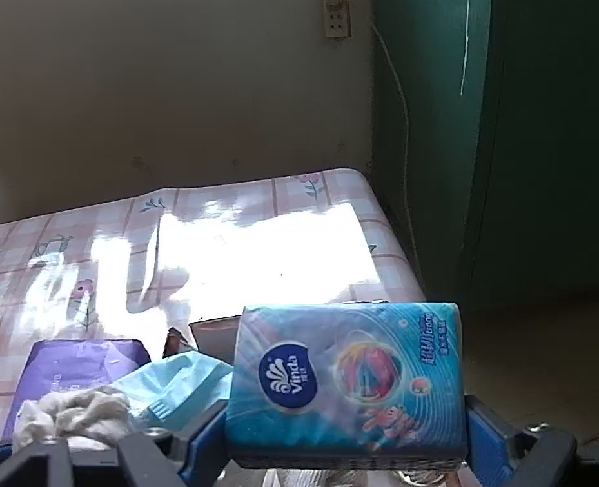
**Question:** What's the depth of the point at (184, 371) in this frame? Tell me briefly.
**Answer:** The camera is separated from the point at (184, 371) by 10.9 in.

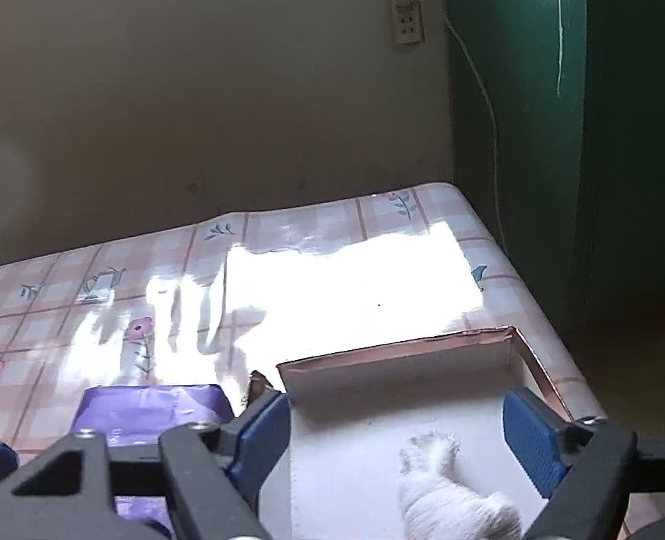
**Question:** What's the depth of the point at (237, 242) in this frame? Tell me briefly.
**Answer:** The camera is separated from the point at (237, 242) by 21.8 in.

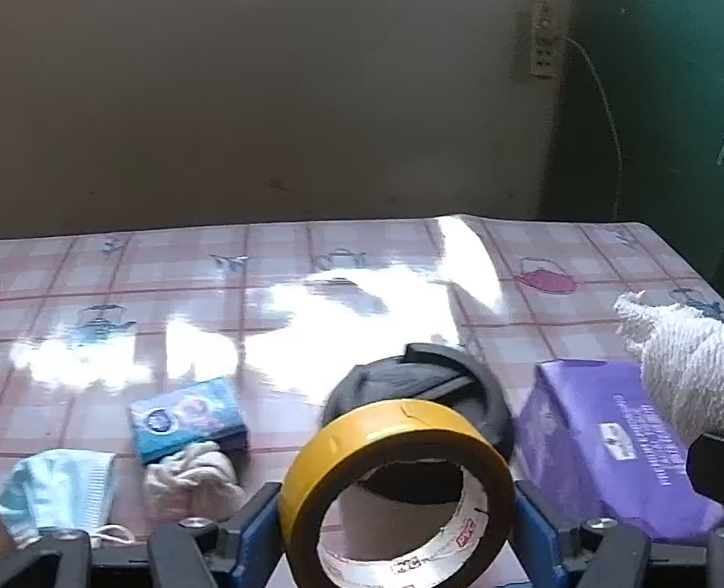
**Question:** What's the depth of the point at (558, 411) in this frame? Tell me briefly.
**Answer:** The camera is separated from the point at (558, 411) by 12.3 in.

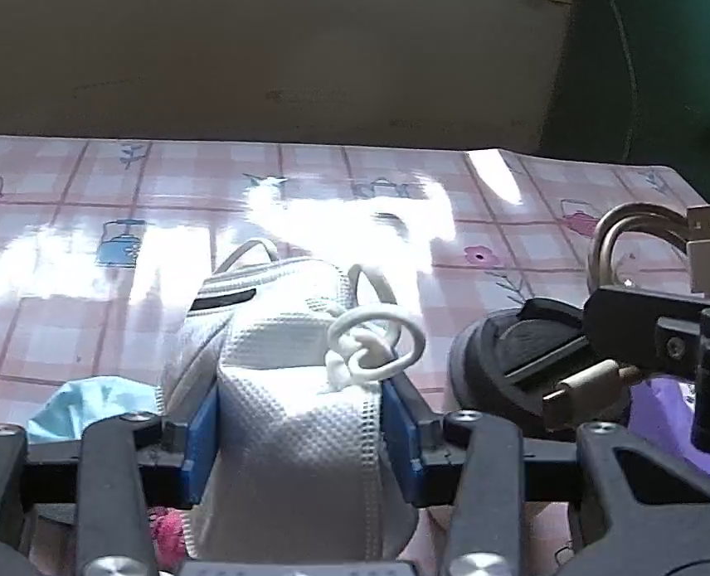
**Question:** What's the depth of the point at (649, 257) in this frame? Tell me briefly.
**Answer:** The camera is separated from the point at (649, 257) by 21.3 in.

